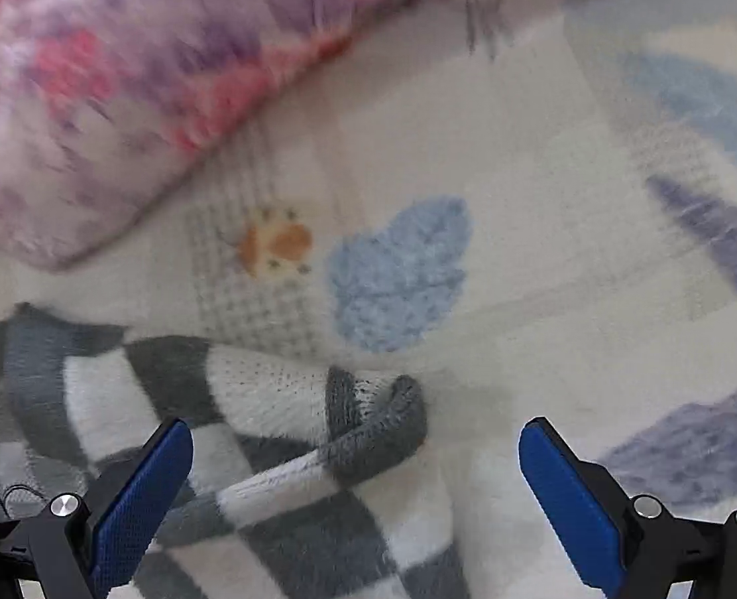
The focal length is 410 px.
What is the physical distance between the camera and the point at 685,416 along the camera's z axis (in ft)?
0.436

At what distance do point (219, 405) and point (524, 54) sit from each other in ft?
0.702

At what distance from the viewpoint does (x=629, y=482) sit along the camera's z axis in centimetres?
13.5

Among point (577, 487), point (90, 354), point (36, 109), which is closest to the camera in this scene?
point (577, 487)

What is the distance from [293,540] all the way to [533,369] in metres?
0.113

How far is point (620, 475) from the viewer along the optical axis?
0.137 m

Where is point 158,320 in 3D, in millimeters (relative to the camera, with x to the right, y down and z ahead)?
(-104, 10, 186)

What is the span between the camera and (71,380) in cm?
15.8

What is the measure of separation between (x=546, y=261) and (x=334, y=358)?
0.096 m

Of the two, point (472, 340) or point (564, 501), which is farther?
point (472, 340)

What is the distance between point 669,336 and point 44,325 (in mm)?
302

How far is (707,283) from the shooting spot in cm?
13.8

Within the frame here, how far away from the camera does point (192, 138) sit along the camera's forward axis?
16.2 centimetres

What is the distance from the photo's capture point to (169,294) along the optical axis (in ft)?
0.613

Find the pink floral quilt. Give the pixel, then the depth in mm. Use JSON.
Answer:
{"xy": [122, 42], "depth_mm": 109}

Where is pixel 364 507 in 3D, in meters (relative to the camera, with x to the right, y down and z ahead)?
(-0.001, 0.075, 0.136)

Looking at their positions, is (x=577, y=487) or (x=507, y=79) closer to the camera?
(x=577, y=487)

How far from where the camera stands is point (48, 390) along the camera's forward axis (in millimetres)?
154
